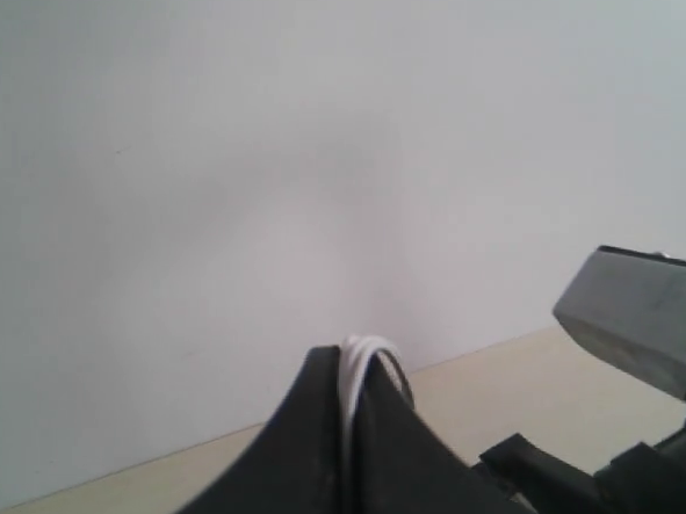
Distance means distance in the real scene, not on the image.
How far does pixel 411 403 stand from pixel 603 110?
0.436m

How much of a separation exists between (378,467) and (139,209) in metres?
0.511

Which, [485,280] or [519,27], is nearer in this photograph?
[519,27]

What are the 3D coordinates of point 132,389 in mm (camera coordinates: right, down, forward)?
(-223, 140, 612)

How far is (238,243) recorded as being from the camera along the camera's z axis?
591 mm

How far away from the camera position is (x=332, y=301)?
667 mm

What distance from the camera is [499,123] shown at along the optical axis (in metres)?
0.661

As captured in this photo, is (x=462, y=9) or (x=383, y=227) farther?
(x=383, y=227)

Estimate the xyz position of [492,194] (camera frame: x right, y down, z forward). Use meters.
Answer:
(0.182, -0.077, 0.698)

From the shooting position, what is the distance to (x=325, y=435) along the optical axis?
0.083 meters

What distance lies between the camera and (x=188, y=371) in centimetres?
63.0

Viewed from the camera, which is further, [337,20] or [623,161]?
[623,161]

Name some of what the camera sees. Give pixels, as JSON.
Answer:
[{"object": "thin white earphone cable", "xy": [358, 353]}]

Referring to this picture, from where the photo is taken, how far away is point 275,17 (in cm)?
52.0

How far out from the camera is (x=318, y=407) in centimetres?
9.0

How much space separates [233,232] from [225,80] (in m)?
0.151

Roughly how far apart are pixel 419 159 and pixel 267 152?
0.580ft

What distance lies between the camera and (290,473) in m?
0.073
